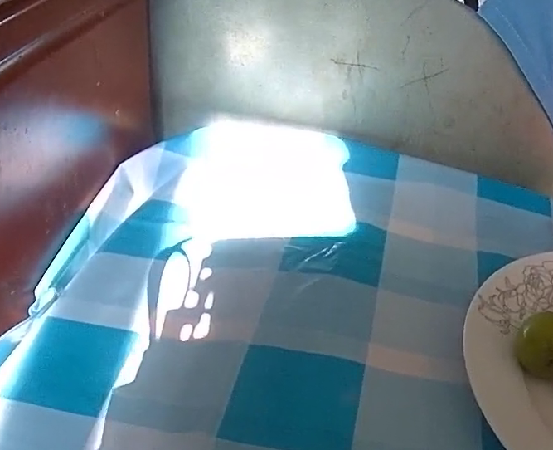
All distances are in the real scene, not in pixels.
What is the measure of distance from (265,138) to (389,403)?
0.24 m

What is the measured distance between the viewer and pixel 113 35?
1.209 feet

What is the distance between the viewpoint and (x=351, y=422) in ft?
0.82

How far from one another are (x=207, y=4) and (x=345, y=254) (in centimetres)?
20.7

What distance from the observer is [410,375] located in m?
0.27

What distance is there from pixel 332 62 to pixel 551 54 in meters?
0.15

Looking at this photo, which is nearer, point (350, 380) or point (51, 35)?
point (350, 380)

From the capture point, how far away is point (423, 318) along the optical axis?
0.31m

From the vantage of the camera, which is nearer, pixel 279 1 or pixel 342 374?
pixel 342 374

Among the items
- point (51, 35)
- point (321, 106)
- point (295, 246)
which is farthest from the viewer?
point (321, 106)

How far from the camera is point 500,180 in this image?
42.2cm

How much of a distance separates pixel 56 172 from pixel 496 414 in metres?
0.26

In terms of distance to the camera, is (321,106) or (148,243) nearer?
(148,243)

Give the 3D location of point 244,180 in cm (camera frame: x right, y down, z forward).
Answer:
(-2.1, -3.0, 40.9)

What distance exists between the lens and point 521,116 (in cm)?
39.9

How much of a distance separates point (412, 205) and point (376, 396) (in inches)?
6.48

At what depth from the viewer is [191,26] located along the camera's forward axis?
429 mm

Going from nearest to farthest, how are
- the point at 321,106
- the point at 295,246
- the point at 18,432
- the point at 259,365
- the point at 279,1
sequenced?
the point at 18,432 → the point at 259,365 → the point at 295,246 → the point at 279,1 → the point at 321,106

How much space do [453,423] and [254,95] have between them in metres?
0.28

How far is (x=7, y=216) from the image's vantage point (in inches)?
11.61

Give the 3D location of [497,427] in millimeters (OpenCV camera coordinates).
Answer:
(91, 80, 231)

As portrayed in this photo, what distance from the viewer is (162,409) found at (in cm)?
25.6

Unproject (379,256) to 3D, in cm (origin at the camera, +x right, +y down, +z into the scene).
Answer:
(5.8, 1.8, 34.9)
